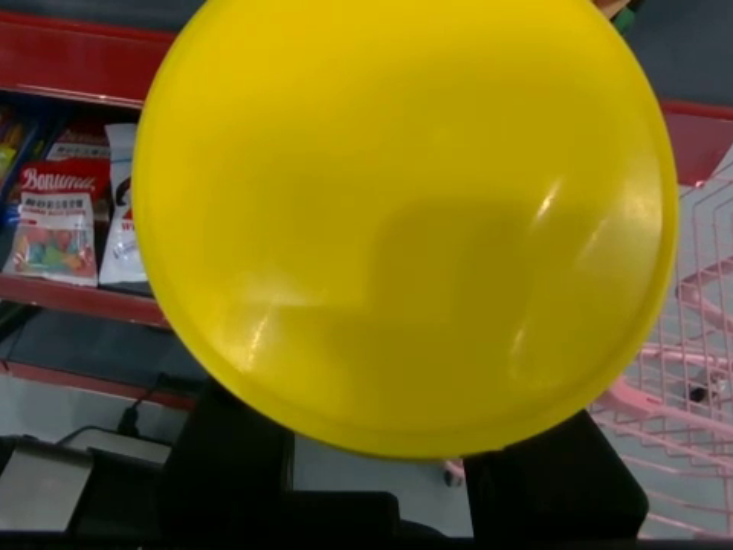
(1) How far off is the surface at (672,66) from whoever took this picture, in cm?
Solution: 24.7 centimetres
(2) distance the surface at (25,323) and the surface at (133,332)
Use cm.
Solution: 24.0 centimetres
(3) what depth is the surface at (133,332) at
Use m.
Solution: 1.029 metres
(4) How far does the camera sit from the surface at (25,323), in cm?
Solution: 101.8 centimetres
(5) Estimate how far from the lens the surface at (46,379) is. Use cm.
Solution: 101.5 centimetres
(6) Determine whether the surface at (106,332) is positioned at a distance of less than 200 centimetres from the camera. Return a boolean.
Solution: true
